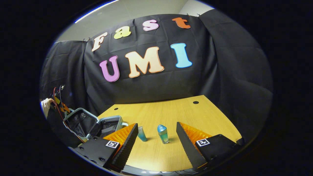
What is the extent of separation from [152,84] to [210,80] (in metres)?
0.660

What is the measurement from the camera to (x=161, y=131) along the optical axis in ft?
0.868

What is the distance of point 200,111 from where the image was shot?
0.522 metres

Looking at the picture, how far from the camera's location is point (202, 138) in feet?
0.250

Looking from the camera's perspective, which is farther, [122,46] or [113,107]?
[113,107]

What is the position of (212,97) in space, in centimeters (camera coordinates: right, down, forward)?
(68.0, 9.3, 78.1)

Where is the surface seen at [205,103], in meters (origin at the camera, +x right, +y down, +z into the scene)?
(0.437, 0.138, 0.602)

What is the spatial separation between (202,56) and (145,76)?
686 mm

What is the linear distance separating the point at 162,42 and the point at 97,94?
123.6 centimetres

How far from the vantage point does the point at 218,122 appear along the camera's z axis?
0.335 meters

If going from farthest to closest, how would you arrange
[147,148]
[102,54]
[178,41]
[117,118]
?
[102,54]
[178,41]
[117,118]
[147,148]

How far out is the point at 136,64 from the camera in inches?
30.83

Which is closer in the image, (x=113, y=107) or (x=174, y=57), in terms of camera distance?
(x=174, y=57)

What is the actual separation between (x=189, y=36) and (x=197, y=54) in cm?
29.2

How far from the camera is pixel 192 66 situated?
73.5 centimetres

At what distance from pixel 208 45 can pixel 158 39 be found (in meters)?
0.624

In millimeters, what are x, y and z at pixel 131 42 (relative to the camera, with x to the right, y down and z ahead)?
(-300, -651, 760)

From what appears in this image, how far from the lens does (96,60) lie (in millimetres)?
828

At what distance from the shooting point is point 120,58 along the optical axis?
0.793m

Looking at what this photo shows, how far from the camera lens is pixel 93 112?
0.926 m

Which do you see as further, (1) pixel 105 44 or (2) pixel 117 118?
(1) pixel 105 44

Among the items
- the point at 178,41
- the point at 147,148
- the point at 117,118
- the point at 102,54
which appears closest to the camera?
the point at 147,148

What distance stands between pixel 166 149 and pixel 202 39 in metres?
1.191
